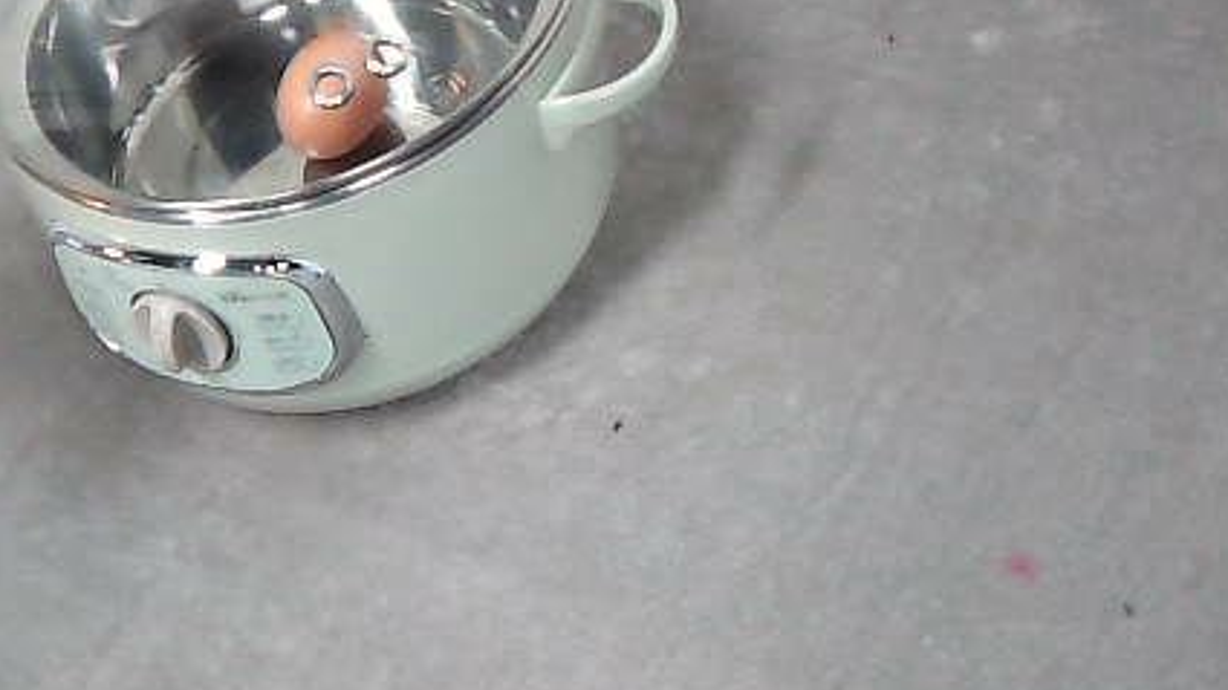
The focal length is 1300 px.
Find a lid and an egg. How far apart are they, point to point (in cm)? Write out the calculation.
Lid: at (221, 36), depth ≈ 56.1 cm
Egg: at (330, 96), depth ≈ 52.4 cm
Offset in the image plane ≈ 6.3 cm
Depth offset = 56.1 - 52.4 = 3.7 cm
Distance = √(offset in the image plane² + depth offset²) = √(6.3² + 3.7²) = 7.3 cm
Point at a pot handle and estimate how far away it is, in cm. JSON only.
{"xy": [573, 111], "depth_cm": 45.1}
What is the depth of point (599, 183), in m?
0.516
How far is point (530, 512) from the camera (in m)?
0.514
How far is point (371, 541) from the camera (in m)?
0.521
